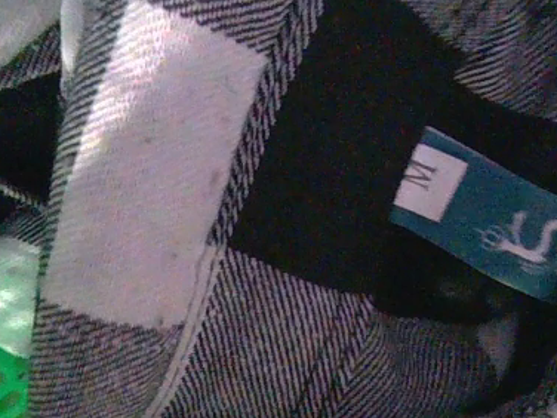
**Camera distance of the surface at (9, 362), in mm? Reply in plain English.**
The estimated depth of the surface at (9, 362) from the camera is 150mm.

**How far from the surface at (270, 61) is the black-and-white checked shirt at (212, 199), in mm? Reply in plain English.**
The segment joining the black-and-white checked shirt at (212, 199) and the surface at (270, 61) has a length of 18mm.

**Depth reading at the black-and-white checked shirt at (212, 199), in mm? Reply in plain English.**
The black-and-white checked shirt at (212, 199) sits 73mm from the camera.

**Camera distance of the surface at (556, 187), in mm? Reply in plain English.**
Along the camera's viewing axis, the surface at (556, 187) is 90mm out.

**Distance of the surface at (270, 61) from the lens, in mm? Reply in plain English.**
The range from the camera to the surface at (270, 61) is 71mm.

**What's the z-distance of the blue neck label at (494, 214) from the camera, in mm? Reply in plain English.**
Measured from the camera, the blue neck label at (494, 214) is 88mm away.

